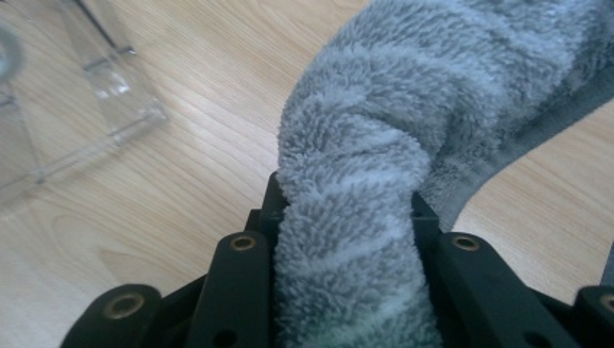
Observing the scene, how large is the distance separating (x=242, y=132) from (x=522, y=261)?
0.709ft

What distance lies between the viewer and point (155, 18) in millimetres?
270

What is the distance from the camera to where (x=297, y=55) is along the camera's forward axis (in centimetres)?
26.0

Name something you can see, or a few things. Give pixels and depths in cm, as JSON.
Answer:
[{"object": "fluffy towel", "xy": [362, 167], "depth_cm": 7.5}, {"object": "organiser", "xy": [87, 87], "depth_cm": 24.9}]

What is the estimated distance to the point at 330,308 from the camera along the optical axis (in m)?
0.07

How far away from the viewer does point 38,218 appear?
0.22 m

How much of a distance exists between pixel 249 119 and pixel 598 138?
0.880ft

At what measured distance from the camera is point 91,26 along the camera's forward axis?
0.876 feet

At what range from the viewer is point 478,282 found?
5.8 centimetres

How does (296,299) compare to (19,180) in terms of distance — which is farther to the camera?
(19,180)

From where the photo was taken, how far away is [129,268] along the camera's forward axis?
0.21 m

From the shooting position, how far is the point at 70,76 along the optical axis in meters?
0.25

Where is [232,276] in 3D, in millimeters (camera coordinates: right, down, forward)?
(-15, 20, 62)

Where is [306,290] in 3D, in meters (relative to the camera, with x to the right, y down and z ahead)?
(0.000, 0.025, 0.068)

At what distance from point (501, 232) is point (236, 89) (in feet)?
0.73

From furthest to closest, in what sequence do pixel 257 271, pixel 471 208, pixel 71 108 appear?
pixel 71 108 > pixel 471 208 > pixel 257 271

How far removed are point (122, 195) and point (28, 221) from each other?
64 millimetres

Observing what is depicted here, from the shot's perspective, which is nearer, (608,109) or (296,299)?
(296,299)
